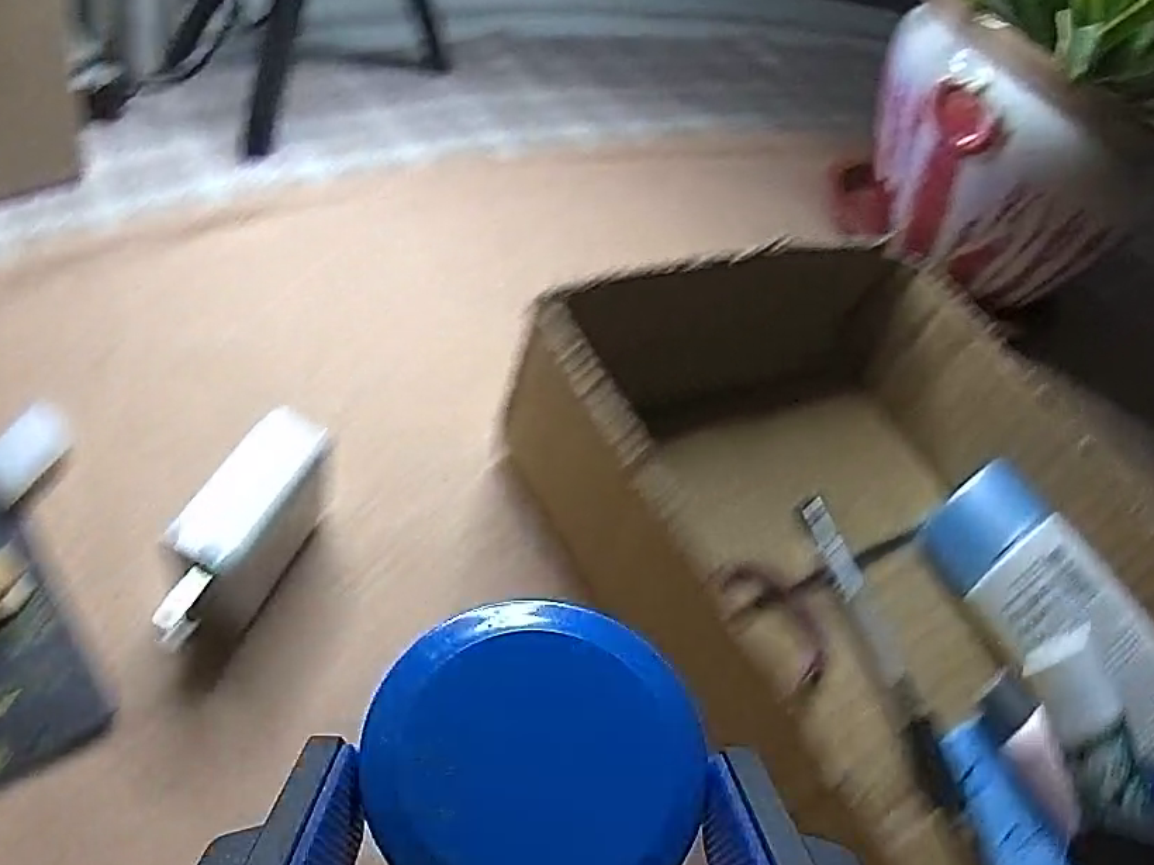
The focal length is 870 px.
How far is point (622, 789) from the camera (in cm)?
11.4
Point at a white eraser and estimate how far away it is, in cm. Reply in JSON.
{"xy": [20, 450], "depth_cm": 23.4}
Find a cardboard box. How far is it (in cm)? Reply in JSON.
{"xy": [584, 431], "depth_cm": 22.5}
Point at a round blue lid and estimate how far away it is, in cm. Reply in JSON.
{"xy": [531, 774], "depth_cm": 11.3}
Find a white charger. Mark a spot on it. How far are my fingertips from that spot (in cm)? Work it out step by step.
Where the fingertips would meet: pixel (533, 758), depth ≈ 13.1 cm
White charger: pixel (245, 542), depth ≈ 20.8 cm
Ahead = object depth - fingertip depth = 20.8 - 13.1 = 7.7 cm
Right of the fingertips ≈ -7.2 cm
Down from the fingertips ≈ -3.2 cm
Distance = √(ahead² + right² + down²) = √(7.7² + (-7.2)² + (-3.2)²) = 11.0 cm
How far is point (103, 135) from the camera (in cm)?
35.6
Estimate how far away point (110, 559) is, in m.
0.233
